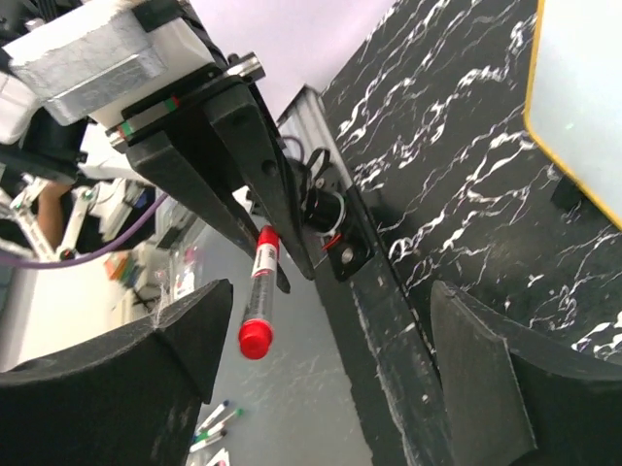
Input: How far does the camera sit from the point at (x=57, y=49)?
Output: About 13.9 cm.
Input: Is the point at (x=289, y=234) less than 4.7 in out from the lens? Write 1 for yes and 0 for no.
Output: 0
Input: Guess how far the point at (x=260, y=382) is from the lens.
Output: It's roughly 66.1 cm from the lens.
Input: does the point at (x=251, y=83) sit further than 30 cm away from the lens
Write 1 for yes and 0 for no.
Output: 0
